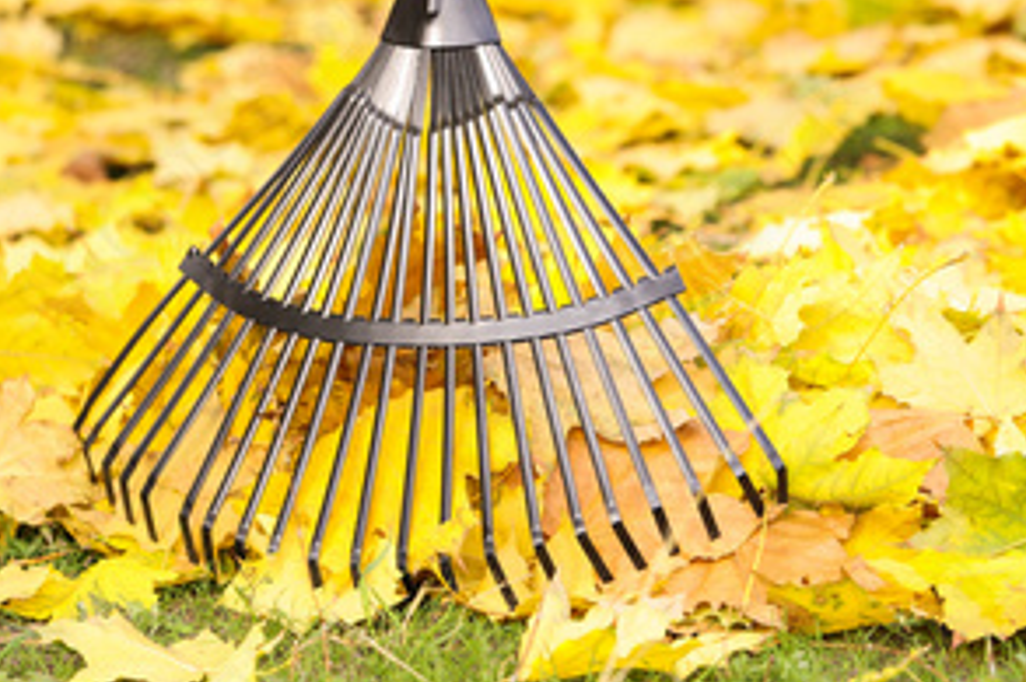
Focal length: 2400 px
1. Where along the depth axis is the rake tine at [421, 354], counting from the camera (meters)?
1.34 m
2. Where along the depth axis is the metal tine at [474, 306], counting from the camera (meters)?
1.34 m
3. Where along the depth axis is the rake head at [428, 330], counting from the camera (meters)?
1.34 m
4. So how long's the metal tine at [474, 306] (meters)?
0.32 m
